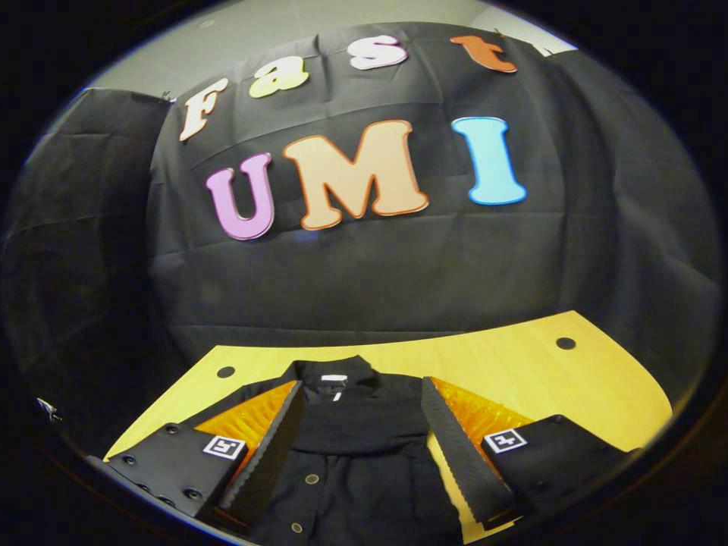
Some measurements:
**Does the camera see the spot at pixel (250, 370) from a shorter distance than the spot at pixel (425, 244)? Format: JSON**
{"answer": true}

**What's the z-distance of the spot at pixel (404, 243) from the camera? [inches] Format: JSON**
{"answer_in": 25.9}

**Estimate the distance from the camera to the spot at pixel (466, 324). [inches] Format: JSON**
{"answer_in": 26.1}

**Please tell me the depth of the spot at pixel (543, 274) as seen from the camera. [inches] Format: JSON**
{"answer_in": 22.7}

**How far back from the lens is the spot at pixel (389, 233)? [inches] Format: JSON**
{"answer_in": 25.9}

**Depth to the spot at pixel (337, 249), please. [inches] Format: JSON**
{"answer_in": 27.3}

**How distant is the spot at pixel (404, 243) from the spot at pixel (250, 370)? [inches] Format: JSON**
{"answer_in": 21.1}

